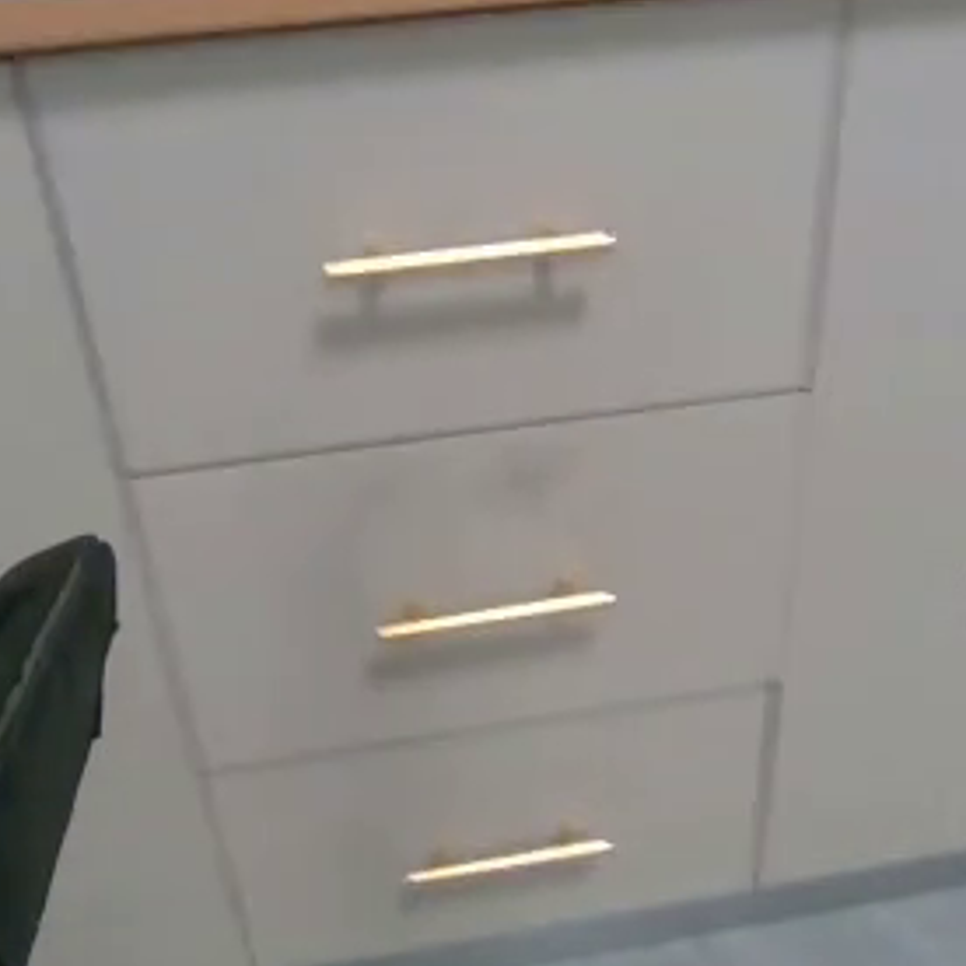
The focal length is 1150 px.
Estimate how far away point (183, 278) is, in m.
0.568
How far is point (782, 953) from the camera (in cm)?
97.3
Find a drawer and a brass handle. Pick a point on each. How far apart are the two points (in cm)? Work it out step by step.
Drawer: pixel (628, 120), depth ≈ 56.1 cm
Brass handle: pixel (558, 243), depth ≈ 58.0 cm
Difference in the image plane ≈ 6.4 cm
Depth difference = 58.0 - 56.1 = 1.9 cm
Distance = sqrt(difference in the image plane^2 + depth difference^2) = sqrt(6.4^2 + 1.9^2) = 6.7 cm
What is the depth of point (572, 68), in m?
0.542
